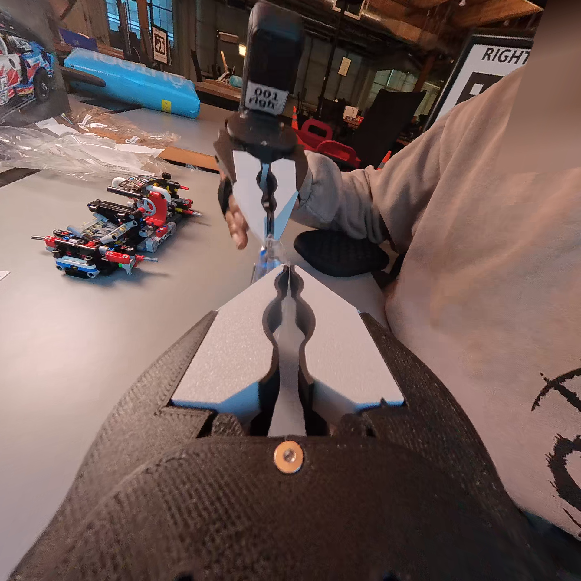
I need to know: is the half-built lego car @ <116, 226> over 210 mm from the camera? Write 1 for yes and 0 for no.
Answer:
1
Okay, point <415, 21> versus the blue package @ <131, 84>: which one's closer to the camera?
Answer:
the blue package @ <131, 84>
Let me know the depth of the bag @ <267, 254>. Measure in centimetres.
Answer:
19 cm
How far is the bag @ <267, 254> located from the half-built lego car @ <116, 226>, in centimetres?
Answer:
23 cm
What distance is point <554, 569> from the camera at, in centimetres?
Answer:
17 cm
